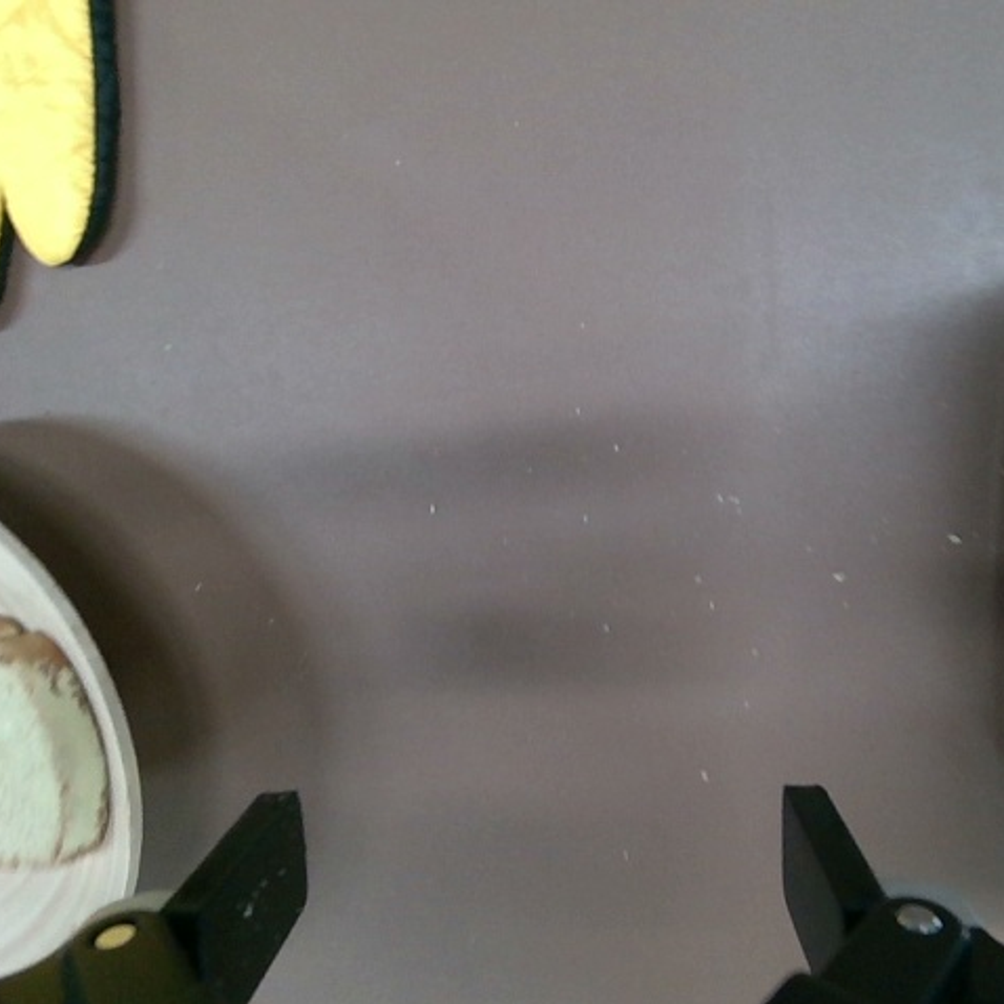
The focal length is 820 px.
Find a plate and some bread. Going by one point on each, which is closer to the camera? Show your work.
Plate: at (15, 914), depth: about 41.7 cm
Bread: at (11, 744), depth: about 36.6 cm
Depths: 36.6 < 41.7
Closer to the camera: bread
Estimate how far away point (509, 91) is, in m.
0.336
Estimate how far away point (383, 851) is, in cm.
40.6
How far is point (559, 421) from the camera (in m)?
0.355
